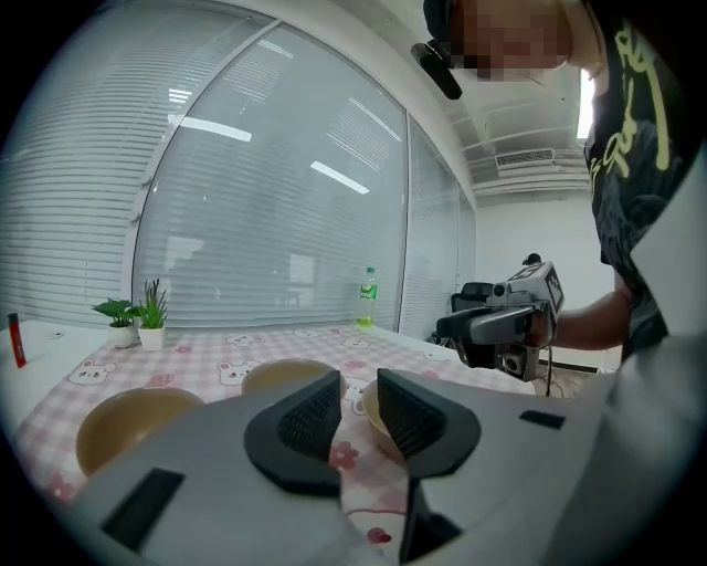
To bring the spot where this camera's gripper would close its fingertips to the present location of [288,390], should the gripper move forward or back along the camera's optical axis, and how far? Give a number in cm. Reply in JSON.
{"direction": "back", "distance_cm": 3.4}

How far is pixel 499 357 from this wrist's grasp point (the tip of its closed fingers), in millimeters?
228

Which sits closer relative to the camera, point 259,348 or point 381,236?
point 259,348

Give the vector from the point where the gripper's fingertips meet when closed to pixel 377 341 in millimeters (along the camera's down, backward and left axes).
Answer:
(125, -399, -55)

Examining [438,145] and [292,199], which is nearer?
[292,199]

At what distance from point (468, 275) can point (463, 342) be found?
2.305 metres

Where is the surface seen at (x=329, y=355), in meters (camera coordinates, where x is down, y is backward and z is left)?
(0.165, -0.367, 0.064)

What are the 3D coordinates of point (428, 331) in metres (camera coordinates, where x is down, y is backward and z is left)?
(0.369, -1.237, -0.561)

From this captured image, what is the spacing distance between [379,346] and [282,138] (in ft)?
2.511

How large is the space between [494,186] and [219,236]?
3.327 meters

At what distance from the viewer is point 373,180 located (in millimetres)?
745

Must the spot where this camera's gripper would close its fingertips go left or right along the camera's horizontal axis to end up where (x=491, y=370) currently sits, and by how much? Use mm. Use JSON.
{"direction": "right", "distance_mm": 306}

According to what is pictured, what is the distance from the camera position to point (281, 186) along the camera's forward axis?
1.561 feet

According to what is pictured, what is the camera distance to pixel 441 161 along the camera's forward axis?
132.5 centimetres

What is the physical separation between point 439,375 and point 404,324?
0.695 meters

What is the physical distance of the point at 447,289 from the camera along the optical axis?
4.801 ft

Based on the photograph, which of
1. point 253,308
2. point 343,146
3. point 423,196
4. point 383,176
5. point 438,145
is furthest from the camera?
point 438,145

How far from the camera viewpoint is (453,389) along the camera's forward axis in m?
0.070

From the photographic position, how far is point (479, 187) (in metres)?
2.104

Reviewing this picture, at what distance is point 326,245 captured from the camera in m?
0.614

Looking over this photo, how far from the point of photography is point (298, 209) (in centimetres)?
52.8

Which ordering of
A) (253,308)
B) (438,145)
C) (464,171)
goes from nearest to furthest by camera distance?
(253,308) < (438,145) < (464,171)

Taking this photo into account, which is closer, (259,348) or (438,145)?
(259,348)

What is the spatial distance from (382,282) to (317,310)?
377 mm

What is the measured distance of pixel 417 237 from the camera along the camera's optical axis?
100.9 centimetres

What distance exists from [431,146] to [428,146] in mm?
96

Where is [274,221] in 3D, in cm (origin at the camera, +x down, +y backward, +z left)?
(-20.1, -48.0, 26.3)
